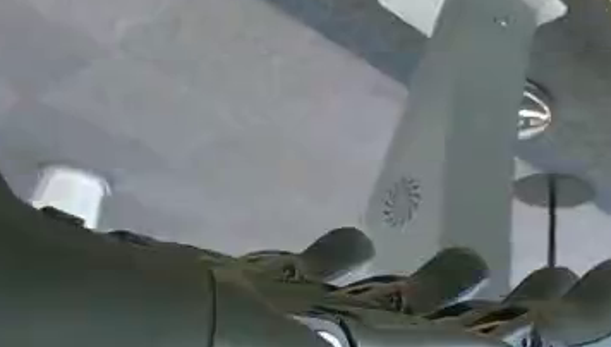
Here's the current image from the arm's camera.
Measured from the camera, the spot at <534, 203> is 2.6 m away.
The camera depth at the spot at <83, 170> is 3.0 m.
From where the picture was taken, the spot at <33, 103> is about 2.5 m away.
Relative to the camera, the spot at <457, 196> sits at a depth of 1.3 m.
The spot at <215, 158> lies at roughly 2.7 m from the camera.
Seen from the camera, the spot at <299, 165> lies at a depth of 2.7 m.
The camera depth at the spot at <352, 86> is 2.1 m.
The vector from the spot at <299, 165> to the spot at <215, 158> has a length of 0.3 m.
